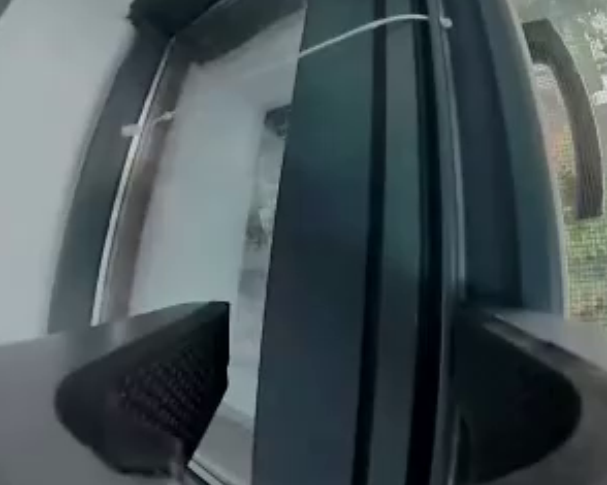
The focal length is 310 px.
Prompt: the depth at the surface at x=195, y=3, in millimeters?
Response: around 503 mm

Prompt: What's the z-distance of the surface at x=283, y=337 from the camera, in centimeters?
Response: around 15.9 cm

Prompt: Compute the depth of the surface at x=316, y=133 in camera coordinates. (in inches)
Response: around 6.4 in

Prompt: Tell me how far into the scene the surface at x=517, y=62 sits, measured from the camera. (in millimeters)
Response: around 91 mm

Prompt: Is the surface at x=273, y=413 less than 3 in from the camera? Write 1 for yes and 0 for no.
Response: 0

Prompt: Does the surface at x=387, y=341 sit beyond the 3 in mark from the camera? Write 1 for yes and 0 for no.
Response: 1

